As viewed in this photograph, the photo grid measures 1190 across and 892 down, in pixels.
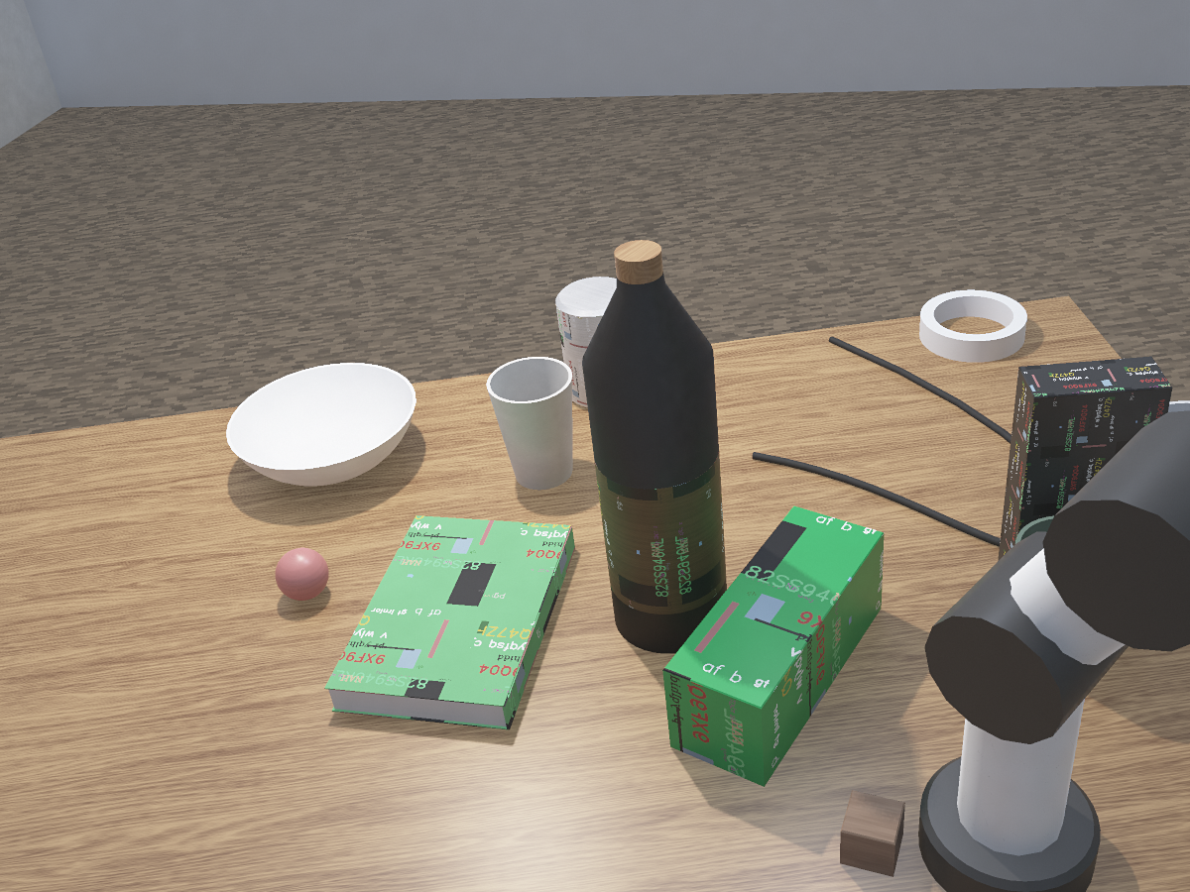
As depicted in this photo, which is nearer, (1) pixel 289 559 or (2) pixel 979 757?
(2) pixel 979 757

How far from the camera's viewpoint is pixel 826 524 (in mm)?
919

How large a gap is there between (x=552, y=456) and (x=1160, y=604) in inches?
24.52

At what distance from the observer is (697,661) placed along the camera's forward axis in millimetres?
819

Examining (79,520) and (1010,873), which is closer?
(1010,873)

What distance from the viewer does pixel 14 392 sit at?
3.19m

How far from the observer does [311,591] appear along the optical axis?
100.7 centimetres

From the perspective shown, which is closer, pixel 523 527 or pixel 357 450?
pixel 523 527

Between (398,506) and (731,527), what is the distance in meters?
0.30

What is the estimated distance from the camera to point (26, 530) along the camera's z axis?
1147 mm

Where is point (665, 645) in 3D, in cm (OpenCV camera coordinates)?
(5.3, 14.8, 92.9)

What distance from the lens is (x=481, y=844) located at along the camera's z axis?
2.660 feet

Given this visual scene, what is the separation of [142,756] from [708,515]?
0.44 m

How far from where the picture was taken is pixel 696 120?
4.23 meters

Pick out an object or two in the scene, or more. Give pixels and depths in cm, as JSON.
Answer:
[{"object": "bowl", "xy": [322, 423], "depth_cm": 122.8}, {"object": "book", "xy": [455, 622], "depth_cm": 94.9}]

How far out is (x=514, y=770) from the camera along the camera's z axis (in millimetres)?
858

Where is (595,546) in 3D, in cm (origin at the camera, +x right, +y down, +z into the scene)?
(0.0, 8.4, 104.4)

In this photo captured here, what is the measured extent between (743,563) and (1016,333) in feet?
1.32
